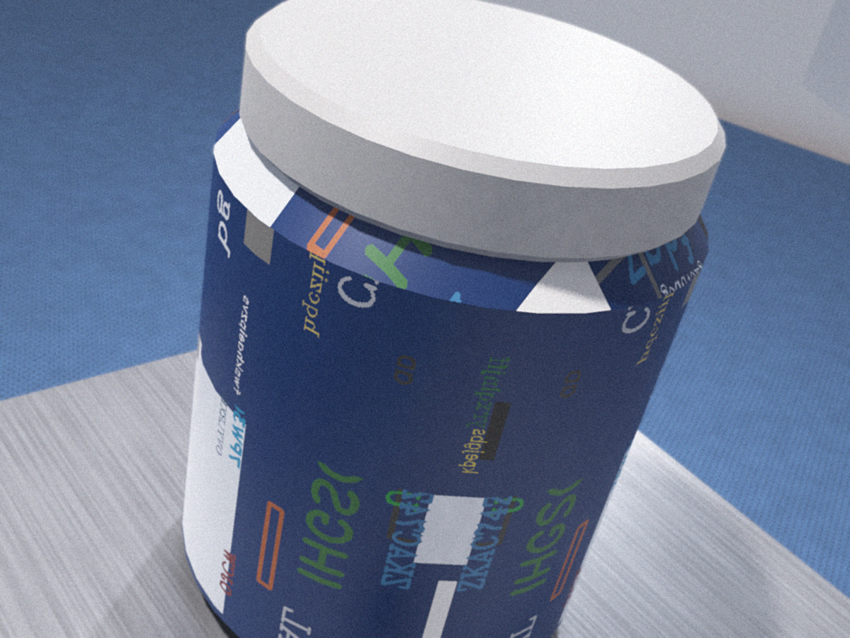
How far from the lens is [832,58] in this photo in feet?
17.024

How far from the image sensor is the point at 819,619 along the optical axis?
0.756 ft

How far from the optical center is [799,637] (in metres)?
0.224

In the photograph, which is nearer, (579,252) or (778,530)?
(579,252)

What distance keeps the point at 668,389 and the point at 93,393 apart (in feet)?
8.289

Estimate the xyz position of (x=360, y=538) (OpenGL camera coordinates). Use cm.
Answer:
(-1.1, -3.6, -16.3)

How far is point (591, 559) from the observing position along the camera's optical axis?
23.2cm

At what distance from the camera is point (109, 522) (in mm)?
214

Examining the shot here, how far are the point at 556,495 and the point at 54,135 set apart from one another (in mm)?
3341

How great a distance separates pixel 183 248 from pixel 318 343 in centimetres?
272.6

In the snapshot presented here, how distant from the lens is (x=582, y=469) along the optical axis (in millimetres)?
165

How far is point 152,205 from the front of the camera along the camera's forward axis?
2951 mm

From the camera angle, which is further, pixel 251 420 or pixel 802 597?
pixel 802 597

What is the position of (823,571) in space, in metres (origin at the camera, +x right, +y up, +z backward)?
(0.871, -0.552, -2.175)

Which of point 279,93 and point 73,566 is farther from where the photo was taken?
point 73,566

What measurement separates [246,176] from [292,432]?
0.041 m

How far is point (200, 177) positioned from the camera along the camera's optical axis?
3162mm
